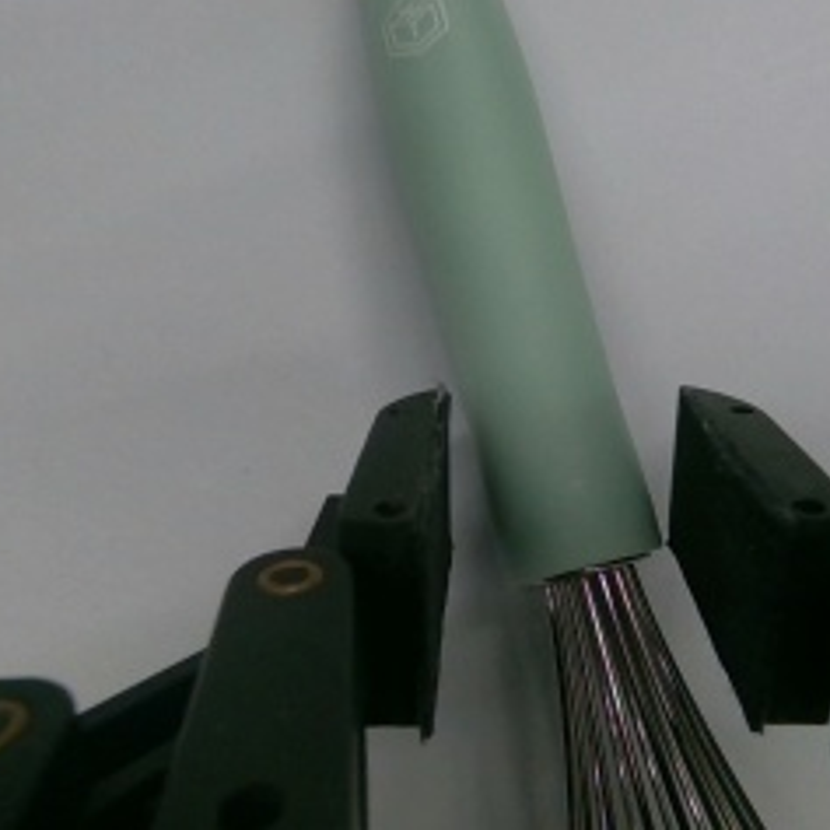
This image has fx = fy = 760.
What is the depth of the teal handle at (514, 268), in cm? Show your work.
Actual span ≈ 2.1 cm
Edge pixels: (433, 292), (571, 252)
Apparent span = √((571 - 433)² + (292 - 252)²) = 144 px
Distance from the camera = focal length × actual span / apparent span = 760 × 2.1 / 144 = 11.1 cm
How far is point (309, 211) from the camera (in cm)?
13.2
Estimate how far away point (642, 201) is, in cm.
13.6
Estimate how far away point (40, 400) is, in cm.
12.5
